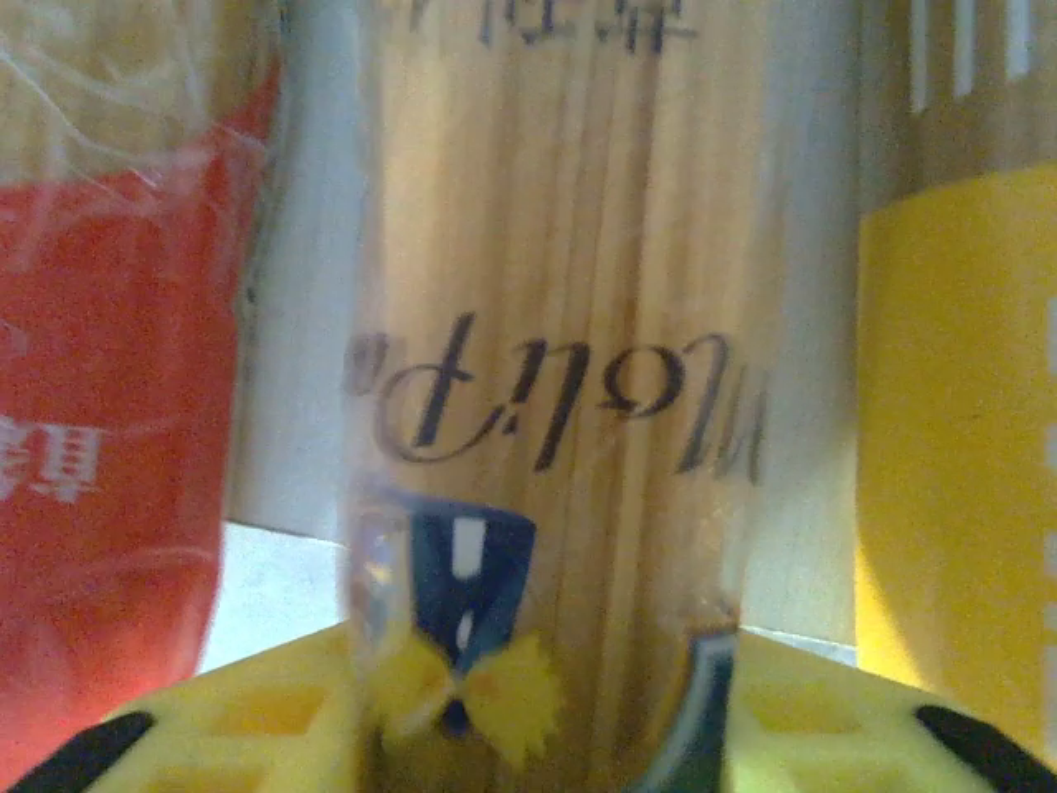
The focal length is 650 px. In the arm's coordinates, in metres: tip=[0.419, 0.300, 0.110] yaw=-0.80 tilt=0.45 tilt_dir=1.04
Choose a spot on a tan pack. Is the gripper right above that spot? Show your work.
Tan pack: pixel (554, 298)
Going straight down, the gripper lands at: (531, 643)
Gap right in the picture ≈ 0.006 m
Gap up in the picture ≈ 0.045 m
Picture right, in the arm's axes = (cos(yaw), sin(yaw)) = (cos(-0.80), sin(-0.80)) = (0.697, -0.717)
Picture up, in the arm's axes = (-sin(yaw), cos(yaw)) = (0.717, 0.697)
Move = gap right · picture right + gap up · picture up = 0.006 · (0.697, -0.717) + 0.045 · (0.717, 0.697) = (0.036, 0.027) m
New position = tip + move = (0.419, 0.300) + (0.036, 0.027) = (0.455, 0.327) m
Length of the move = √(0.036² + 0.027²) = 0.045 m
Lined up (within 0.02 m)? 0.045 ≥ 0.02, so no
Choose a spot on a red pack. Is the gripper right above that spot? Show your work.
Red pack: pixel (114, 331)
Going straight down, the gripper lands at: (531, 643)
Gap right in the picture ≈ -0.062 m
Gap up in the picture ≈ 0.046 m
Picture right, in the arm's axes = (cos(yaw), sin(yaw)) = (cos(-0.80), sin(-0.80)) = (0.697, -0.717)
Picture up, in the arm's axes = (-sin(yaw), cos(yaw)) = (0.717, 0.697)
Move = gap right · picture right + gap up · picture up = -0.062 · (0.697, -0.717) + 0.046 · (0.717, 0.697) = (-0.010, 0.077) m
New position = tip + move = (0.419, 0.300) + (-0.010, 0.077) = (0.409, 0.377) m
Length of the move = √((-0.010)² + 0.077²) = 0.078 m
Lined up (within 0.02 m)? 0.078 ≥ 0.02, so no
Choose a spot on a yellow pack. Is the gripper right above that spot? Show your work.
Yellow pack: pixel (958, 412)
Going straight down, the gripper lands at: (531, 643)
Gap right in the picture ≈ 0.055 m
Gap up in the picture ≈ 0.033 m
Picture right, in the arm's axes = (cos(yaw), sin(yaw)) = (cos(-0.80), sin(-0.80)) = (0.697, -0.717)
Picture up, in the arm's axes = (-sin(yaw), cos(yaw)) = (0.717, 0.697)
Move = gap right · picture right + gap up · picture up = 0.055 · (0.697, -0.717) + 0.033 · (0.717, 0.697) = (0.062, -0.016) m
New position = tip + move = (0.419, 0.300) + (0.062, -0.016) = (0.481, 0.284) m
Length of the move = √(0.062² + (-0.016)²) = 0.064 m
Lined up (within 0.02 m)? 0.064 ≥ 0.02, so no
